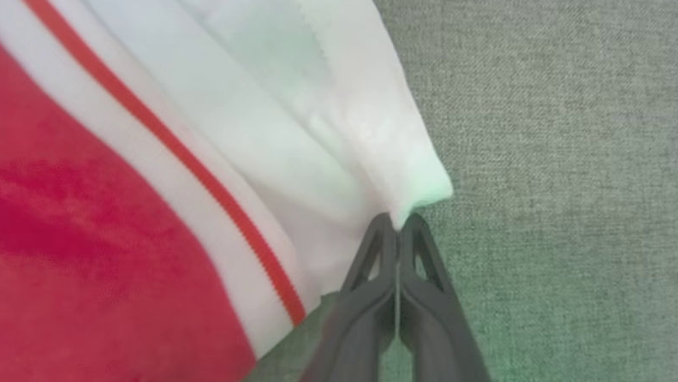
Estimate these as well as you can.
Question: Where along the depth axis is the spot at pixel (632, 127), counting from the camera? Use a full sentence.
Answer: The z-distance from the camera to the spot at pixel (632, 127) is 12.7 centimeters.

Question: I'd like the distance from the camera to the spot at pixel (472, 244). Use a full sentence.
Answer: From the lens, the spot at pixel (472, 244) is about 12.2 centimeters away.

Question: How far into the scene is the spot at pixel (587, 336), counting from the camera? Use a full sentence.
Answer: The distance between the lens and the spot at pixel (587, 336) is 12.2 centimeters.

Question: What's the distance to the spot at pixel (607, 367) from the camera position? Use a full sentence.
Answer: The range from the camera to the spot at pixel (607, 367) is 12.2 centimeters.

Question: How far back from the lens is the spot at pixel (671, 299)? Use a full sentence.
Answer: Measured from the camera, the spot at pixel (671, 299) is 12.4 centimeters away.

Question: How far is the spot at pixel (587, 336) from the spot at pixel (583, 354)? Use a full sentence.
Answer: Measured point to point, the spot at pixel (587, 336) and the spot at pixel (583, 354) are 0.5 centimeters apart.

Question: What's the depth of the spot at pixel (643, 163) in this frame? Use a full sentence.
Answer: From the viewpoint of this photo, the spot at pixel (643, 163) is 12.6 centimeters away.

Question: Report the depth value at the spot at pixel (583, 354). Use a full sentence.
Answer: The camera is separated from the spot at pixel (583, 354) by 12.1 centimeters.

